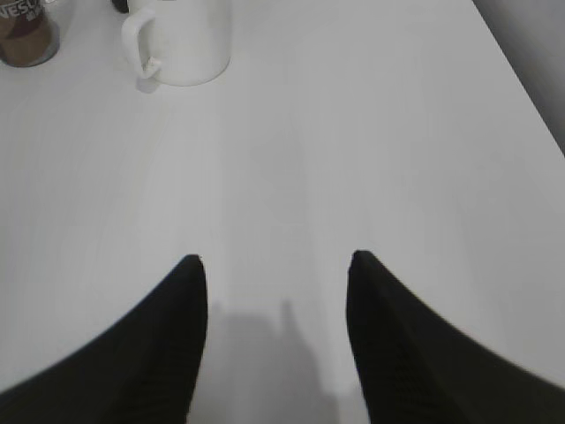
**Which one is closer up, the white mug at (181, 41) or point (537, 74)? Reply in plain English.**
Looking at the white mug at (181, 41) and point (537, 74), the camera sits closer to the white mug at (181, 41).

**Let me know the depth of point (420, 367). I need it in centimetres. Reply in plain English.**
The camera sees point (420, 367) at a depth of 6.9 cm.

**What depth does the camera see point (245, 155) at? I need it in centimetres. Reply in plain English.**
Measured from the camera, point (245, 155) is 36.7 cm away.

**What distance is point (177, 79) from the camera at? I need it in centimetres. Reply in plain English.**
The distance from the camera to point (177, 79) is 40.8 cm.

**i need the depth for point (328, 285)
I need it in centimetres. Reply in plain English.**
The z-distance from the camera to point (328, 285) is 30.5 cm.

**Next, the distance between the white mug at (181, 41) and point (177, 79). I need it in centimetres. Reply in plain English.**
The direct distance between the white mug at (181, 41) and point (177, 79) works out to 4.0 cm.

